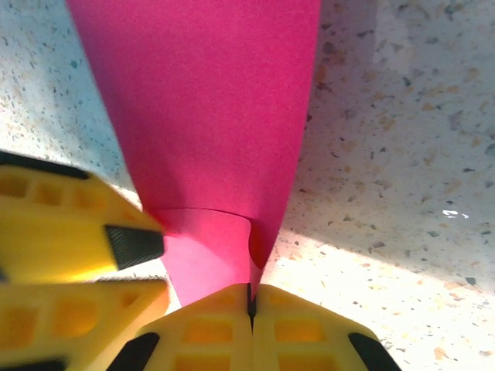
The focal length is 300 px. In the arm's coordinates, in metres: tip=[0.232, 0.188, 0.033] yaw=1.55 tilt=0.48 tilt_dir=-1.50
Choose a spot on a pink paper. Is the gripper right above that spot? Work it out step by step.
Pink paper: at (203, 80)
Going straight down, the gripper lands at: (286, 248)
Error right in the image: about -0.027 m
Error up in the image: about 0.059 m
Image right, in the arm's axes = (cos(yaw), sin(yaw)) = (cos(1.55), sin(1.55)) = (0.021, 1.000)
Image up, in the arm's axes = (-sin(yaw), cos(yaw)) = (-1.000, 0.021)
Move = error right * image right + error up * image up = -0.027 * (0.021, 1.000) + 0.059 * (-1.000, 0.021) = (-0.060, -0.026) m
New position = tip + move = (0.232, 0.188) + (-0.060, -0.026) = (0.172, 0.162) m
Distance to move = sqrt((-0.060)^2 + (-0.026)^2) = 0.065 m
Lined up (within 0.02 m)? 0.065 >= 0.02, so no
